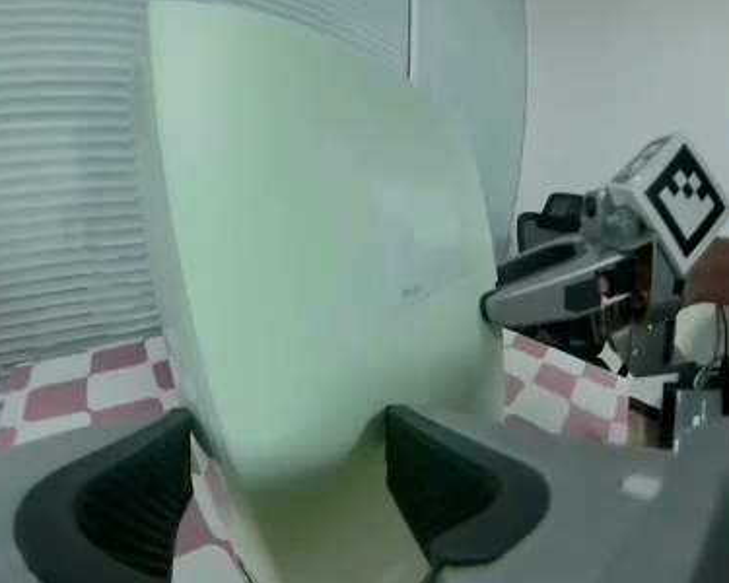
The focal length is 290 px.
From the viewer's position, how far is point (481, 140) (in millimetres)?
1077

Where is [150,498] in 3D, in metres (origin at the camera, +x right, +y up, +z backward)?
(-0.048, -0.053, -0.051)

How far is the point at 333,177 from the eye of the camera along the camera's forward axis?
0.100 metres

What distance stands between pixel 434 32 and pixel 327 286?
1008mm

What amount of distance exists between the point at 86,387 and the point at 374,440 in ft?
1.318

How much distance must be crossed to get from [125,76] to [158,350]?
0.427 metres

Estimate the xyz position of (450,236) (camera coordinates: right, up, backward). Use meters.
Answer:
(0.049, 0.031, -0.168)

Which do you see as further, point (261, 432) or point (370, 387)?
point (370, 387)

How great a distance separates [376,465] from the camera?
0.341 ft

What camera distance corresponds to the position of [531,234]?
4.417 ft

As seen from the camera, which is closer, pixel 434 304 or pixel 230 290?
pixel 230 290

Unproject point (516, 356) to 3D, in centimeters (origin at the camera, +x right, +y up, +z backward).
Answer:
(27.2, -11.6, -51.7)

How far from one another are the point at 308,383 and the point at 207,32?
0.106m

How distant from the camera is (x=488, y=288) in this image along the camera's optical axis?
22.8 centimetres

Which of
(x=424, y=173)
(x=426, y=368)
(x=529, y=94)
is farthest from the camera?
(x=529, y=94)

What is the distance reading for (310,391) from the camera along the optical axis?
0.267 feet

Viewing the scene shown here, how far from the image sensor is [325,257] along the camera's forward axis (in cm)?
8.6

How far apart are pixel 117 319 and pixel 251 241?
0.489m

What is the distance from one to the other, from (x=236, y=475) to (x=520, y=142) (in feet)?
5.963

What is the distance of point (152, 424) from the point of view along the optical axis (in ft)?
0.202

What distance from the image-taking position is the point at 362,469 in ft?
0.324

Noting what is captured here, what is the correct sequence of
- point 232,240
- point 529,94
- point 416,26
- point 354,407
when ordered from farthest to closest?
point 529,94 > point 416,26 > point 354,407 > point 232,240

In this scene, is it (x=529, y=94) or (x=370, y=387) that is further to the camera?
(x=529, y=94)
